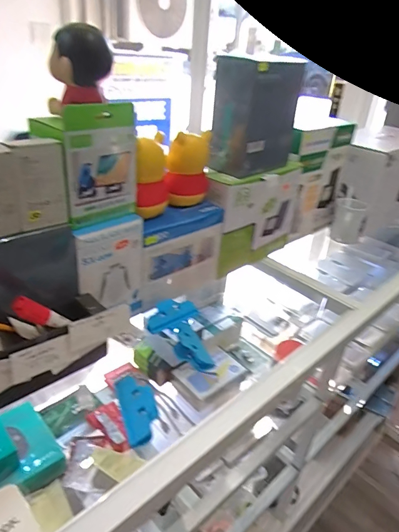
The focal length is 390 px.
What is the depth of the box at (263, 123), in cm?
76.0
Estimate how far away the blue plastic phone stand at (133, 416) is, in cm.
50.1
